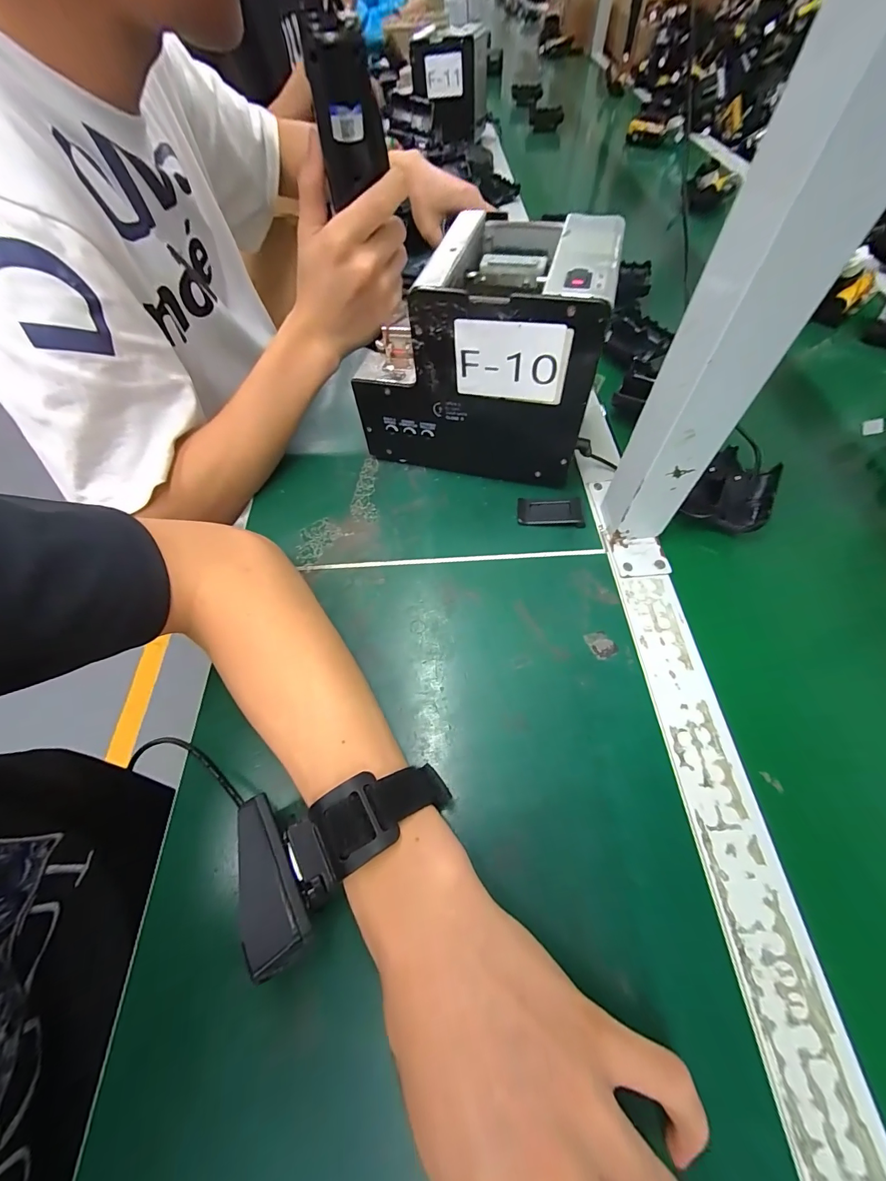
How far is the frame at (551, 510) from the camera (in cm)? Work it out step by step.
Edges: (517, 512), (583, 512)
Real size ≈ 5.6 cm
Size in the image = 583 − 517 = 66 px
Focal length ≈ 400 px
Distance from the camera = focal length × real size ÷ size in the image = 400 × 5.6 ÷ 66 = 33.9 cm
